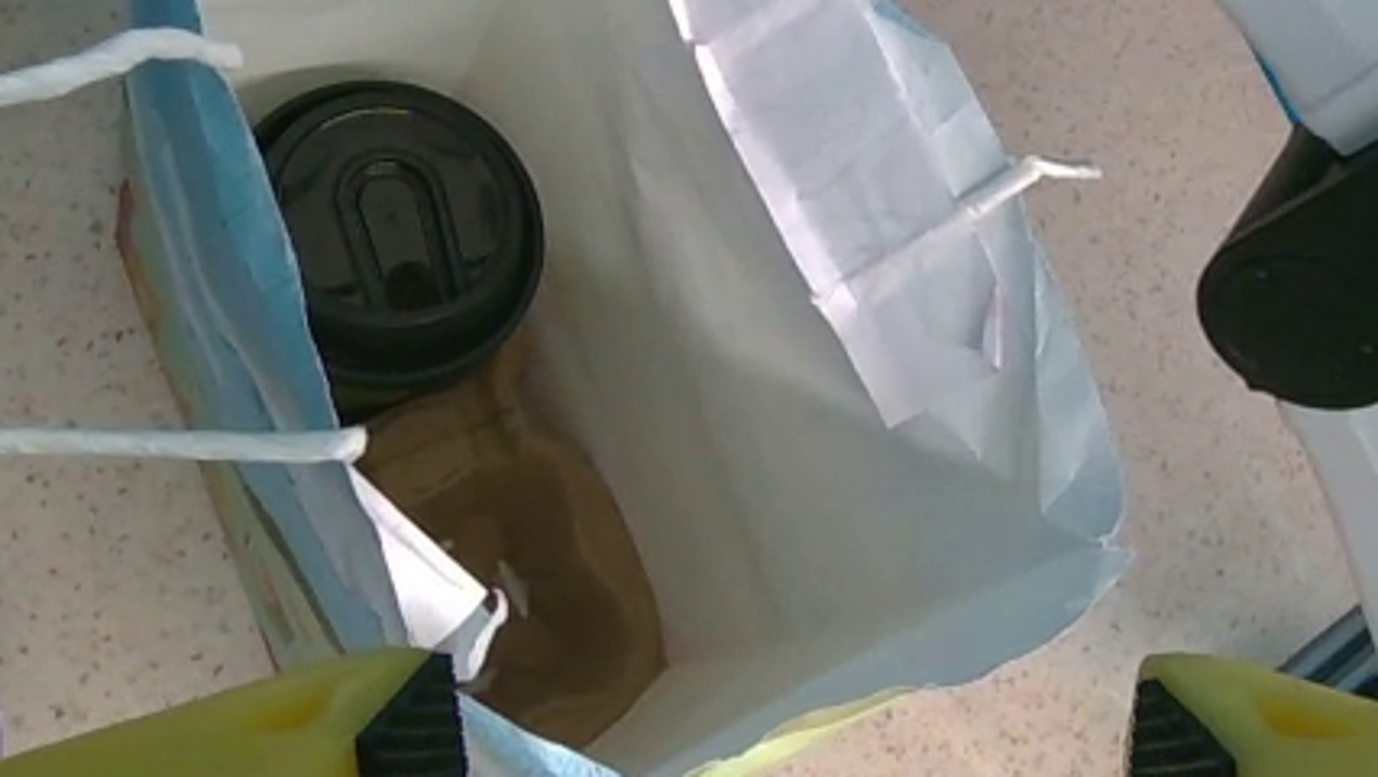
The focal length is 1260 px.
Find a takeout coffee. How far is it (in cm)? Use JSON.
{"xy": [399, 237], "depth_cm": 33.7}
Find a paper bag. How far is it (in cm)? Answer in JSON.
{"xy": [807, 221], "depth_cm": 28.8}
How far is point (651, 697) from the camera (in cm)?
41.8
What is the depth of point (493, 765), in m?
0.18
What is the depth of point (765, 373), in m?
0.33
